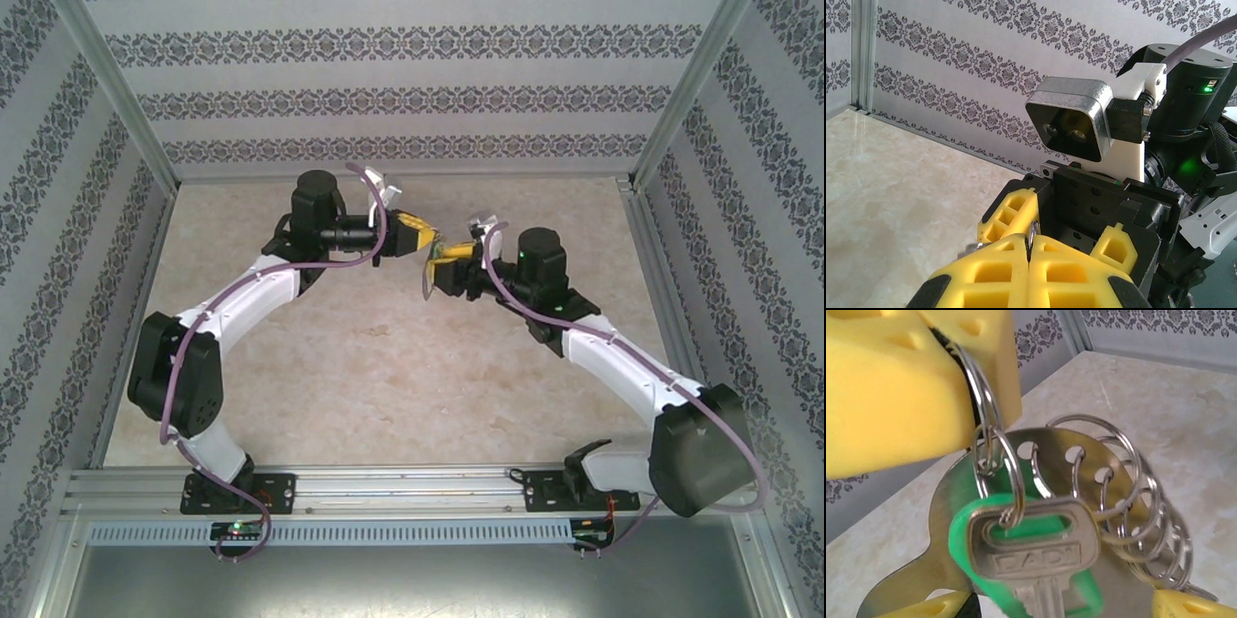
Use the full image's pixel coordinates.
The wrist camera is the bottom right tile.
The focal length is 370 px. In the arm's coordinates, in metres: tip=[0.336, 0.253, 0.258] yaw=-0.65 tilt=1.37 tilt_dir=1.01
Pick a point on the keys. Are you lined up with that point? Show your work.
Keys: at (1034, 558)
Where the gripper would land if it went straight down: (1065, 608)
Offset right in the image ~ 0.001 m
Offset up in the image ~ 0.000 m
Image right, in the arm's axes = (cos(yaw), sin(yaw)) = (cos(-0.65), sin(-0.65)) = (0.796, -0.605)
Image up, in the arm's axes = (-sin(yaw), cos(yaw)) = (0.605, 0.796)
Move = offset right * image right + offset up * image up = 0.001 * (0.796, -0.605) + 0.000 * (0.605, 0.796) = (0.001, -0.001) m
Target = tip + move = (0.336, 0.253) + (0.001, -0.001) = (0.337, 0.252) m
Length of the move = sqrt(0.001**2 + (-0.001)**2) = 0.001 m
Lined up (within 0.02 m)? 0.001 < 0.02, so yes
